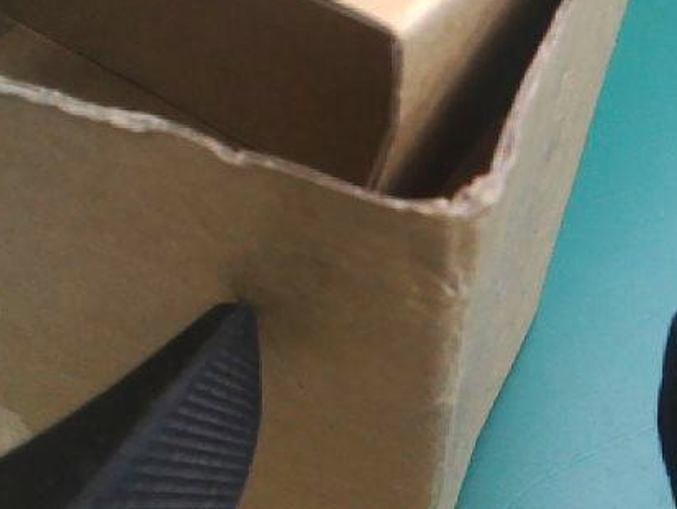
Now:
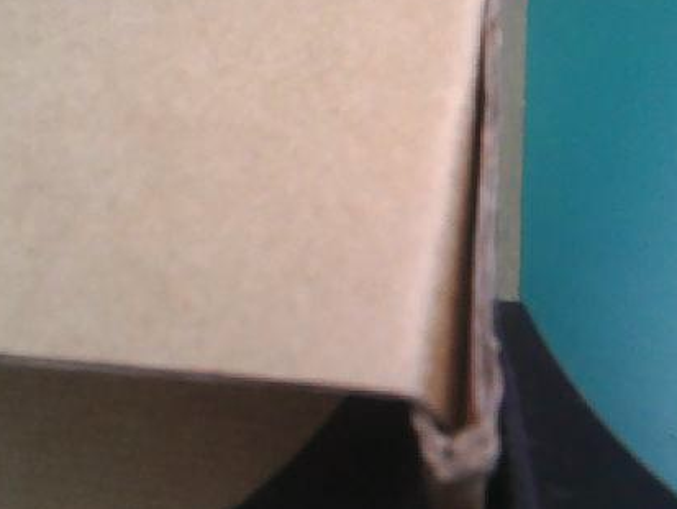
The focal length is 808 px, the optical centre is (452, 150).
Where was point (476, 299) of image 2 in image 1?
moved
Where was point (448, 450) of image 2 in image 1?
moved
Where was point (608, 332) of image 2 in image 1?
[561, 323]
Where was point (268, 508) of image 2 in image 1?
on the gripper
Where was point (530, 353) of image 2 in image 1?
on the gripper
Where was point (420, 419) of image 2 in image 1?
on the gripper
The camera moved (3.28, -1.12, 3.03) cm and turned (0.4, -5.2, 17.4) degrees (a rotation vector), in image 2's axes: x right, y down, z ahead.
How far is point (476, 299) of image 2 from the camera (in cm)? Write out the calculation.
Match in image 1: it moved, so can't triangulate
Depth ≈ 9.2 cm
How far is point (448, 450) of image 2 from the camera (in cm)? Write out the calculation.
Match in image 1: it moved, so can't triangulate
Depth ≈ 7.8 cm
